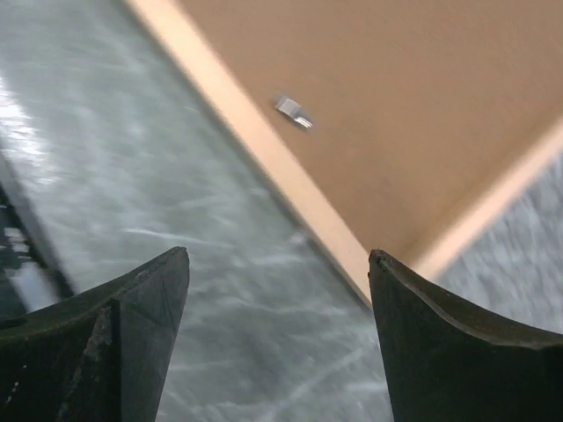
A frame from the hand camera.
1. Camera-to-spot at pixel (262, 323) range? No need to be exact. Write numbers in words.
Twenty-one centimetres.
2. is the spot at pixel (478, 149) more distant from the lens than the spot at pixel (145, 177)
Yep.
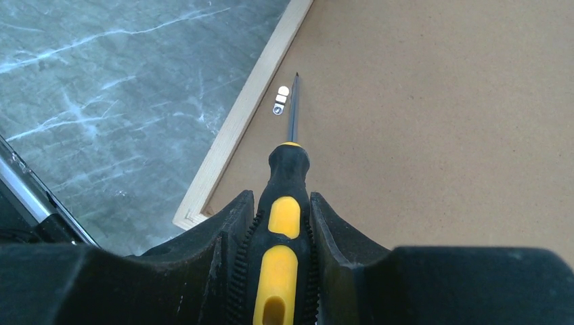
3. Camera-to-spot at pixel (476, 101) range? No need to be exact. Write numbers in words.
Twenty-four centimetres.
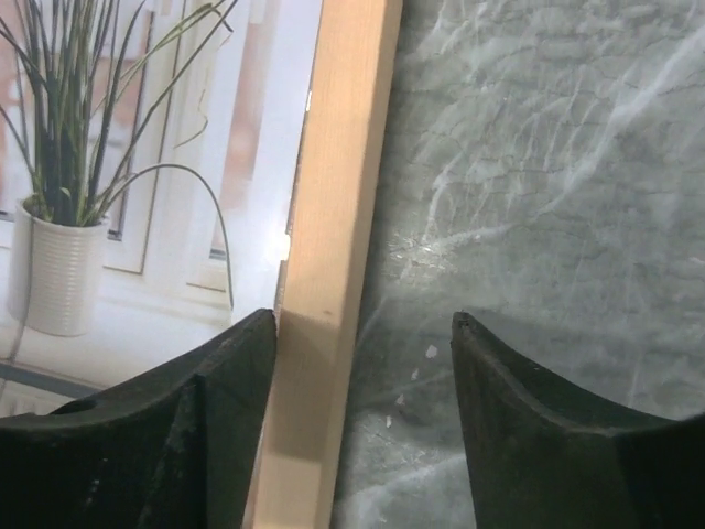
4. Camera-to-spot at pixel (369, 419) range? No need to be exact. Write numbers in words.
Seventeen centimetres.
